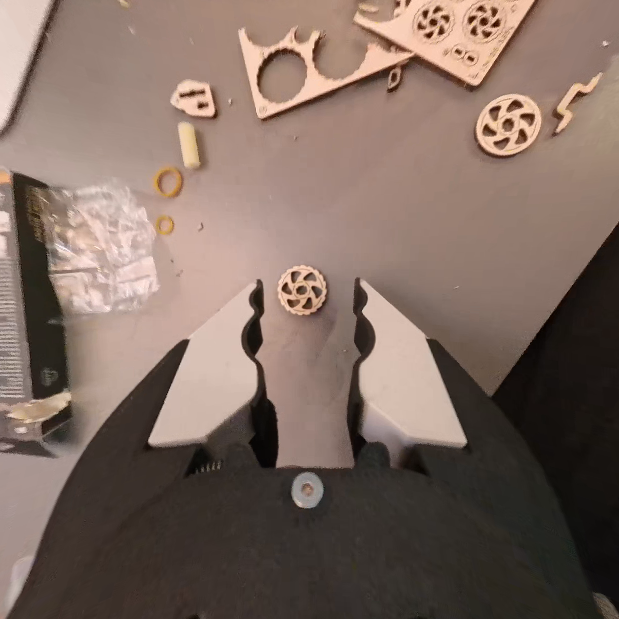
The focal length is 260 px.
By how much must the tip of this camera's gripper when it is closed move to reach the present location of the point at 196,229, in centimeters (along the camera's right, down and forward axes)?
(-7.8, -4.0, 2.8)

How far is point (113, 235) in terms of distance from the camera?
182 millimetres

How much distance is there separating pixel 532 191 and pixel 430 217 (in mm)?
55

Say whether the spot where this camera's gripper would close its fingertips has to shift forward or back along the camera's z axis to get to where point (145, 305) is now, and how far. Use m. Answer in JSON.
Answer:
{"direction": "forward", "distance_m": 0.036}

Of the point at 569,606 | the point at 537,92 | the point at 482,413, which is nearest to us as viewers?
the point at 569,606

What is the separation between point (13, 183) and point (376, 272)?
9.66 inches

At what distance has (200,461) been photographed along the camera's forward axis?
0.200ft

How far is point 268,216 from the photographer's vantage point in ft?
0.56

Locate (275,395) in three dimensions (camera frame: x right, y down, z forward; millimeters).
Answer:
(-23, 59, 177)

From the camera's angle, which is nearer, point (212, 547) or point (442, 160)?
point (212, 547)

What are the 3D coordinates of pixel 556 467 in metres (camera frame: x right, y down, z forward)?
(0.148, 0.095, 0.156)

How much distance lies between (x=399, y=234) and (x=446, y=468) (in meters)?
0.13

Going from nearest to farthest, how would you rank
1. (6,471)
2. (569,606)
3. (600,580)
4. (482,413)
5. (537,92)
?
(569,606) < (482,413) < (537,92) < (600,580) < (6,471)

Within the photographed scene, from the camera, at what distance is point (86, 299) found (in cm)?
18.6

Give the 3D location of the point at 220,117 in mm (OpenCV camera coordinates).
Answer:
(-59, -127, 172)

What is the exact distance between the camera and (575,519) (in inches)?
6.20

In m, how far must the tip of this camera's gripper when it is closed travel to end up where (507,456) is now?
0.11

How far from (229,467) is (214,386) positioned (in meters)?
0.03

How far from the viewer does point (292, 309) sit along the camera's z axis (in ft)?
0.55

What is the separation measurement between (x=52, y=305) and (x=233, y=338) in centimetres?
19.2

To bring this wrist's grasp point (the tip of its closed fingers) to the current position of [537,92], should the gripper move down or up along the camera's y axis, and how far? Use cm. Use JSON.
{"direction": "up", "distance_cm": 10.3}

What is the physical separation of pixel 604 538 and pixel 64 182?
0.43m

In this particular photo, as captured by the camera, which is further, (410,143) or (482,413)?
(410,143)

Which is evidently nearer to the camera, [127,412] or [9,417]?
[127,412]

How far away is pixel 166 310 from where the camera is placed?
7.33 inches

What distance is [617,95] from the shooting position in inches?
5.38

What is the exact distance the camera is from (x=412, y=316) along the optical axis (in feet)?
0.53
